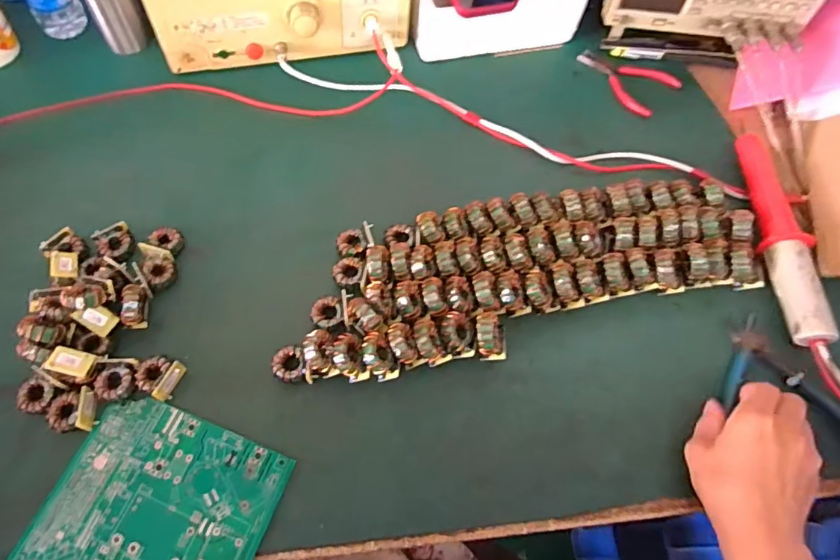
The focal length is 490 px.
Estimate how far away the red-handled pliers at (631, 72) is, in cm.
62.5
